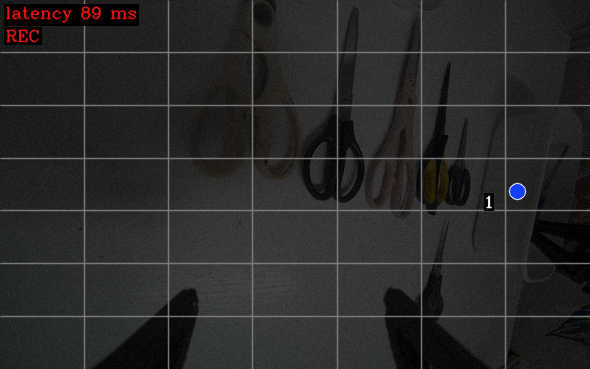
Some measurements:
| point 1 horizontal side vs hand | right |
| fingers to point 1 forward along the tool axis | 188 mm |
